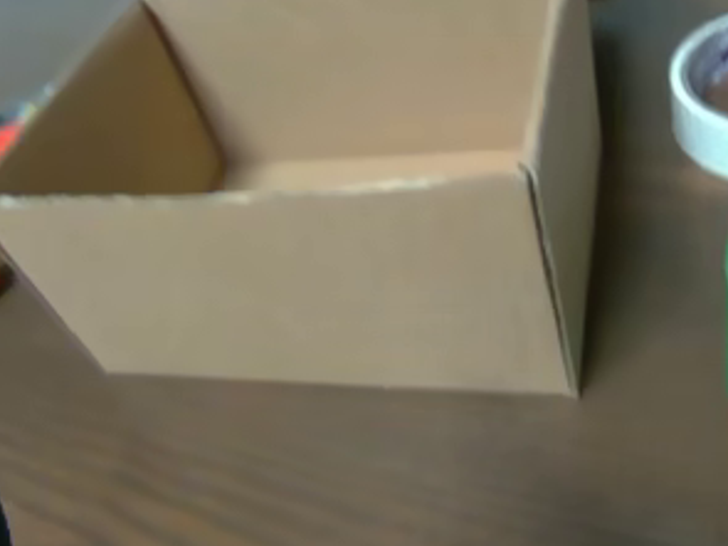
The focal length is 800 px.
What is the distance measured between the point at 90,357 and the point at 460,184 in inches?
8.15

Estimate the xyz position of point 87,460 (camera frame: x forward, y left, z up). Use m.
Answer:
(0.303, 0.103, -0.070)

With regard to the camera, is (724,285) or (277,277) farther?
(724,285)

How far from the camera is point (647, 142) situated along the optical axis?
13.19 inches

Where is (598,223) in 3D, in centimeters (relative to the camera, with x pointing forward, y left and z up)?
(31.1, -9.2, 1.9)

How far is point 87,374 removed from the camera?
1.102 ft

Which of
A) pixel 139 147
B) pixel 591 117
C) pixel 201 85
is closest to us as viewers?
pixel 591 117

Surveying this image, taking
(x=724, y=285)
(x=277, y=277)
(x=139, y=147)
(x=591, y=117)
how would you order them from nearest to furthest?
(x=277, y=277) → (x=724, y=285) → (x=591, y=117) → (x=139, y=147)

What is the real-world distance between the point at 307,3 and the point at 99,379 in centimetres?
17.6

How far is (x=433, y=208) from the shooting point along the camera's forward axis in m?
0.212

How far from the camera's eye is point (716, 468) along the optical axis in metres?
0.233

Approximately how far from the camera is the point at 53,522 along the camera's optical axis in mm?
289

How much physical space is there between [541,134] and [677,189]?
0.127 meters

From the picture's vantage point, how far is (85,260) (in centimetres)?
26.9

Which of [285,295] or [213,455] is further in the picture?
[213,455]

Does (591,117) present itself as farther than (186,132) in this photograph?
No

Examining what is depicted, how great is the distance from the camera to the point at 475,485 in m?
0.252

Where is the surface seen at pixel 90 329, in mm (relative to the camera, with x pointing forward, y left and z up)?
(306, 103, -21)

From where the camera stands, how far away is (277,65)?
1.175 feet

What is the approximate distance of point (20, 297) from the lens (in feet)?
1.257

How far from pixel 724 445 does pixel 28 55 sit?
538 mm

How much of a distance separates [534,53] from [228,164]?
17.1 centimetres

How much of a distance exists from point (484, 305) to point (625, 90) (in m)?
0.177
